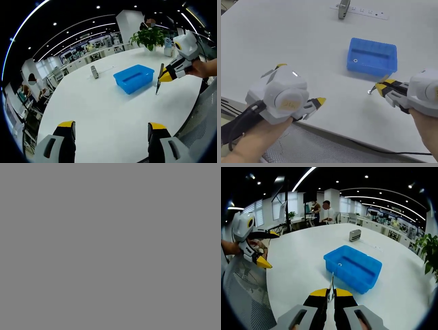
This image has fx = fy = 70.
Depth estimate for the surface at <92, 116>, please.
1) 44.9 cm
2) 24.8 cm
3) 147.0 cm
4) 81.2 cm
2) 24.8 cm
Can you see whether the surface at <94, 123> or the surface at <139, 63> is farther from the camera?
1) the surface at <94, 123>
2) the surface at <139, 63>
2) the surface at <139, 63>
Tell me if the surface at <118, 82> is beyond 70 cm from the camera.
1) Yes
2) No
2) No
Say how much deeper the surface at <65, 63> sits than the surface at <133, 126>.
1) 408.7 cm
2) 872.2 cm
1) 408.7 cm
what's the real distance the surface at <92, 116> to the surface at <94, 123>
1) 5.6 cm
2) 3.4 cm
2) 3.4 cm
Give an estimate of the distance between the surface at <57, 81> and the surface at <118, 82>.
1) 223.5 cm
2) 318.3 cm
2) 318.3 cm
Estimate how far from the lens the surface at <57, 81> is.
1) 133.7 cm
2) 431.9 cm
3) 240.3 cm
3) 240.3 cm
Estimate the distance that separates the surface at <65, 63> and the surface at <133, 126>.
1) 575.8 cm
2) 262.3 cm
1) 575.8 cm
